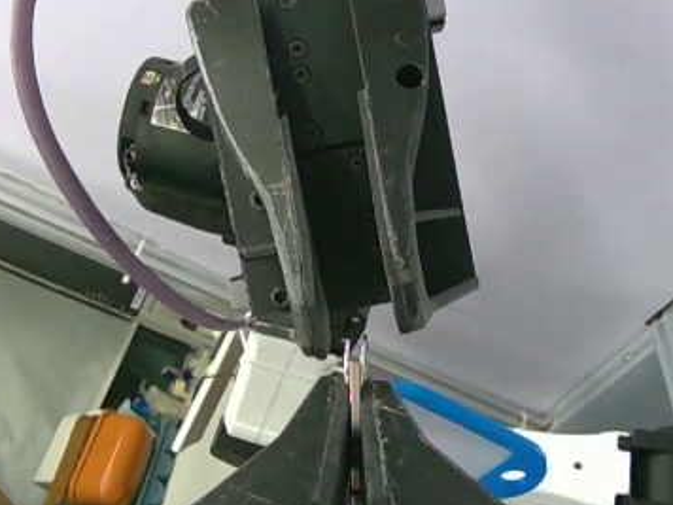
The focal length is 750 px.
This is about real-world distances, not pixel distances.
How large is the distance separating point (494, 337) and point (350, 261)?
0.653m

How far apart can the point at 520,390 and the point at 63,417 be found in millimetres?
2322

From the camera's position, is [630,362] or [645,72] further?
[630,362]

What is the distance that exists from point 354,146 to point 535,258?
582mm

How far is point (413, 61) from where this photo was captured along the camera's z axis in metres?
0.212

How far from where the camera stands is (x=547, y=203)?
726mm

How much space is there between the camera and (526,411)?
0.920 metres

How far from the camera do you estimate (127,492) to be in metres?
2.422

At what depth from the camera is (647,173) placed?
0.691 metres

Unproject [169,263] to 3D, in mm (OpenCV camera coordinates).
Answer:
(-178, 13, 804)

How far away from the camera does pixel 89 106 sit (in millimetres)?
715

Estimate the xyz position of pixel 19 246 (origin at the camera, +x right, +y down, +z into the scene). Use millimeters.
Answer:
(-371, -6, 889)

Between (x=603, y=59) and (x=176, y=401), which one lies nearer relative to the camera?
(x=603, y=59)

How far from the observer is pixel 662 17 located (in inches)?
23.64

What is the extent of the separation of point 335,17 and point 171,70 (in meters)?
0.117

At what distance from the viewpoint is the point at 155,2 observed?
64.1cm

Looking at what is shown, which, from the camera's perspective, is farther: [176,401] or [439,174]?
[176,401]
